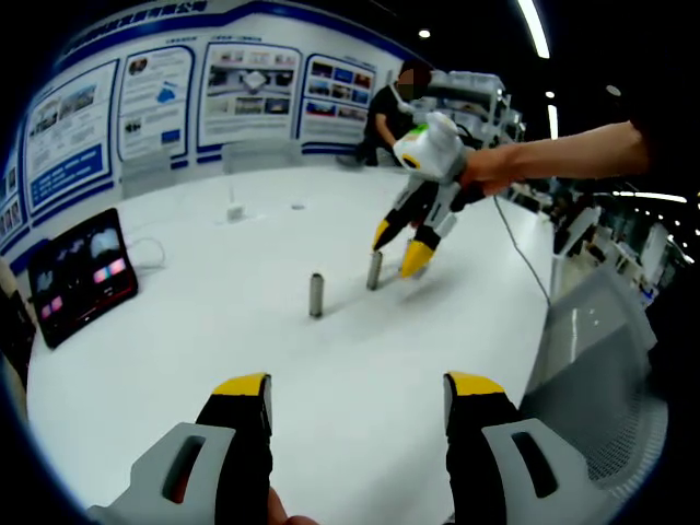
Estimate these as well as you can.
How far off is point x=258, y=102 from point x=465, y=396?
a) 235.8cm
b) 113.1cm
a
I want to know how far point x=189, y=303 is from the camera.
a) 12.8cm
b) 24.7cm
b
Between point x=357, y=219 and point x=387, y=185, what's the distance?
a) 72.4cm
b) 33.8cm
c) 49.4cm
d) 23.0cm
c
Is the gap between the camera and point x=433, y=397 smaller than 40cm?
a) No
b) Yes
b
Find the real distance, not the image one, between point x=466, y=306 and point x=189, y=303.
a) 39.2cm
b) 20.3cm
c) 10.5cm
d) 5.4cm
a
